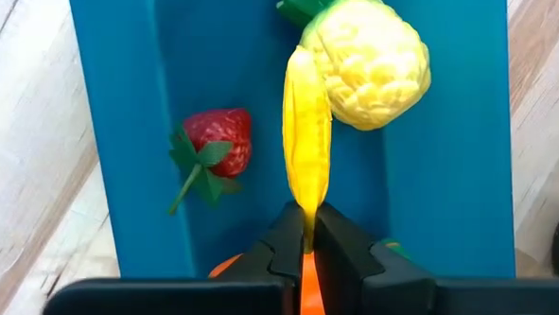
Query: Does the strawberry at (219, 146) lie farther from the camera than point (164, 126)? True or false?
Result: false
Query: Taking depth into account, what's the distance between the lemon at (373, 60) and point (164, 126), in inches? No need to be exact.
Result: Close to 4 inches.
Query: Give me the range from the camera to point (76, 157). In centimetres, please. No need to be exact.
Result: Approximately 14 centimetres.
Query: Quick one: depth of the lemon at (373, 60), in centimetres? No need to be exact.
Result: Approximately 11 centimetres.
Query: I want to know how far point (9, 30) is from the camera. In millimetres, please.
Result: About 131 millimetres.
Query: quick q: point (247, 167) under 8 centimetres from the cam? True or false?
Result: false
